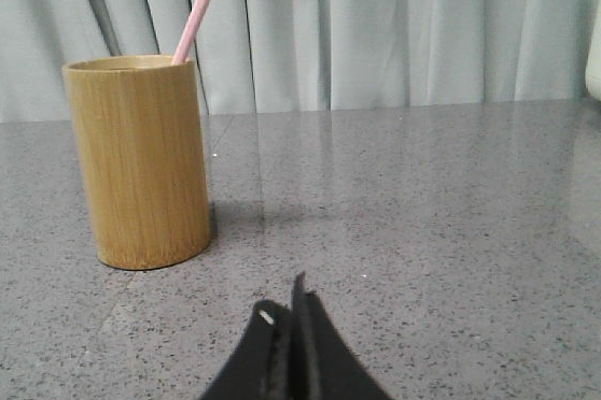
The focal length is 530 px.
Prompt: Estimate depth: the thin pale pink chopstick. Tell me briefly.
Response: The thin pale pink chopstick sits about 320 millimetres away.

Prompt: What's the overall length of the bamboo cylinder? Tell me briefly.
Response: It comes to about 150 millimetres.

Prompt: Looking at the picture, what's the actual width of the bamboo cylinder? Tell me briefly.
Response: The bamboo cylinder: about 76 millimetres.

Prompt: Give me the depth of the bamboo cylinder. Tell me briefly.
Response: 325 millimetres.

